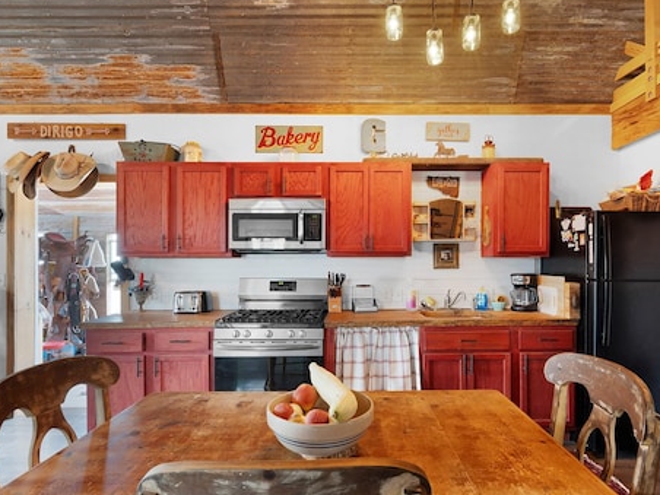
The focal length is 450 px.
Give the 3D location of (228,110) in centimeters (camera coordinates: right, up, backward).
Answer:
(-91, 124, -419)

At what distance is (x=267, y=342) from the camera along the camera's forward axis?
10.9 feet

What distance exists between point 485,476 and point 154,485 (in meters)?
0.77

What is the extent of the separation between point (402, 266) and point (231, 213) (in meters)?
1.58

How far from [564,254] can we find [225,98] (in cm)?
323

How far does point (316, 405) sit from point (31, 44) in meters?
4.20

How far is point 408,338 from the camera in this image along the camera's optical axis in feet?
11.1

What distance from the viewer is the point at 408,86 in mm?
3993

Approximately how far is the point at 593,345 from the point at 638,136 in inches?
73.2

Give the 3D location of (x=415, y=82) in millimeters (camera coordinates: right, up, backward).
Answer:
(760, 1445, -3963)

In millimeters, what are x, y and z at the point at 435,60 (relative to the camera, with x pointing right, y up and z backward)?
(518, 903, -2185)

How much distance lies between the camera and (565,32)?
361 cm

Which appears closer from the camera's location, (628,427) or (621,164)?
(628,427)

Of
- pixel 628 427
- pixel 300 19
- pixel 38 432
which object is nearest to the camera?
pixel 38 432

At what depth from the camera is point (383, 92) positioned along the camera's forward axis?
4.04 metres

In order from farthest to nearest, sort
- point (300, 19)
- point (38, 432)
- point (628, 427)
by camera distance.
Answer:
point (300, 19), point (628, 427), point (38, 432)

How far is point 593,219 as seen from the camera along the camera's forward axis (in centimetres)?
306

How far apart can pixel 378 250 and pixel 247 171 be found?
4.26 ft

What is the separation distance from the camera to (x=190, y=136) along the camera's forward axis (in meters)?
4.22

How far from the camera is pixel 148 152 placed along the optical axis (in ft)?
13.0

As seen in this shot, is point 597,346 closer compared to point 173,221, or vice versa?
point 597,346

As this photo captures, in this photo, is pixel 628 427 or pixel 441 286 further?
pixel 441 286

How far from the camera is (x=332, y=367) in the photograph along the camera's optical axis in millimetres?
3348
